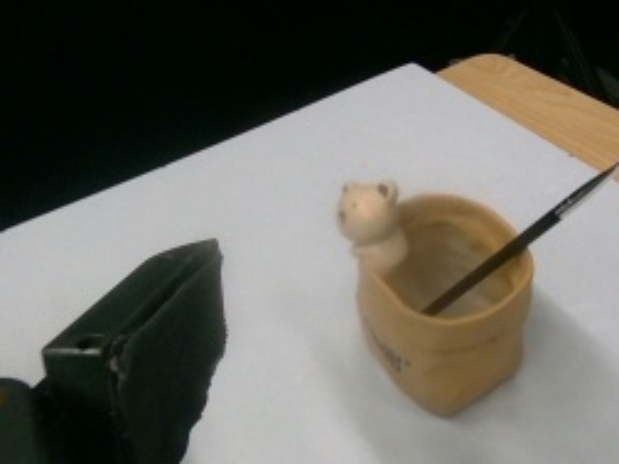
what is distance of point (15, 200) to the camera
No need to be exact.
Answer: approximately 115 cm
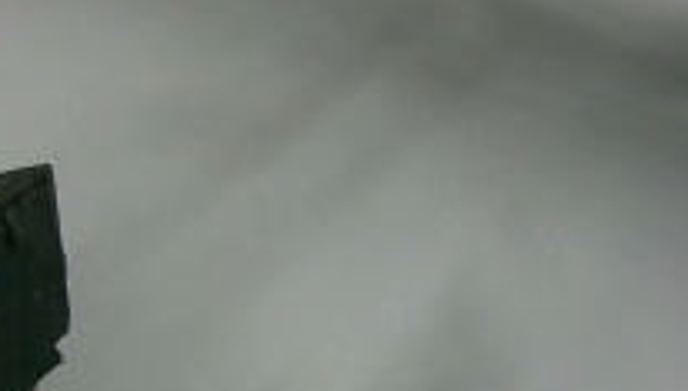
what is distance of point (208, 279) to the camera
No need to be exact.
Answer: approximately 16 cm
